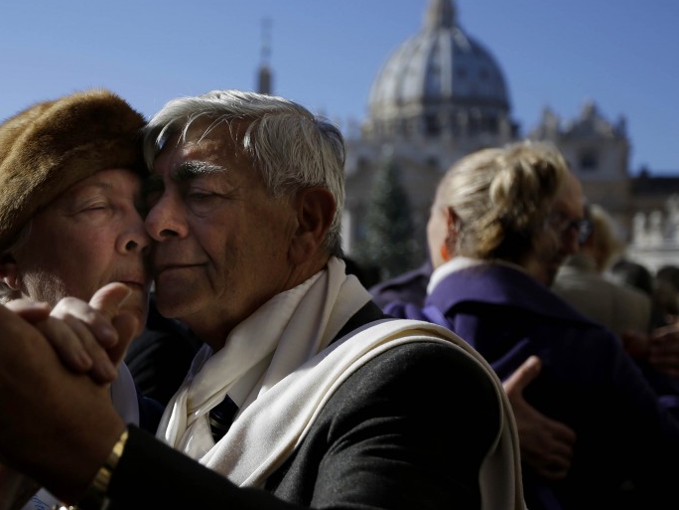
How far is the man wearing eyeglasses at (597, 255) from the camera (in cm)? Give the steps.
Opposite edges: (560, 267), (652, 326)
Real span ≈ 27.7 cm
Span in the image = √((652 − 560)² + (326 − 267)²) = 109 px
Focal length ≈ 1070 px
Distance from the camera = focal length × real span ÷ span in the image = 1070 × 27.7 ÷ 109 = 271.9 cm
